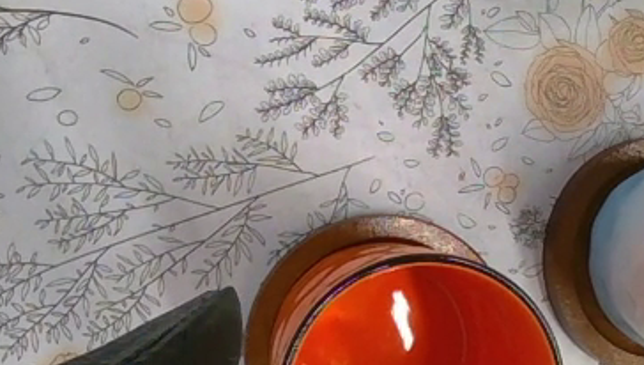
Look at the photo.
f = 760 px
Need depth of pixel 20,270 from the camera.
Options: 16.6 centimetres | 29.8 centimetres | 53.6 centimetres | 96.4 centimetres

29.8 centimetres

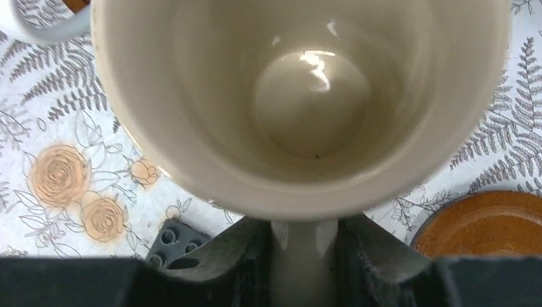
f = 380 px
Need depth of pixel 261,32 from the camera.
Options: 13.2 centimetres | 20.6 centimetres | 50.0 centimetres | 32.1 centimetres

13.2 centimetres

